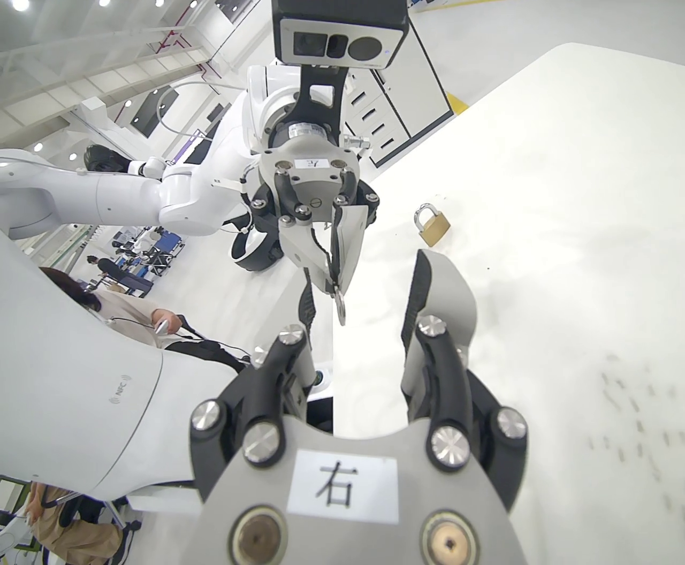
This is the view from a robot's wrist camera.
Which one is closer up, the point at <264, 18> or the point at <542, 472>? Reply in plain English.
That's the point at <542, 472>.
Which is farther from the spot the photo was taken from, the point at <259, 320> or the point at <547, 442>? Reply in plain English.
I think the point at <259, 320>.
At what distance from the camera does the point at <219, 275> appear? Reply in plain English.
271.8 cm from the camera.
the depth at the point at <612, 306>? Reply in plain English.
Maybe 20.6 cm.
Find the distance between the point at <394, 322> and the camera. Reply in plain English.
Somewhere near 35.1 cm.
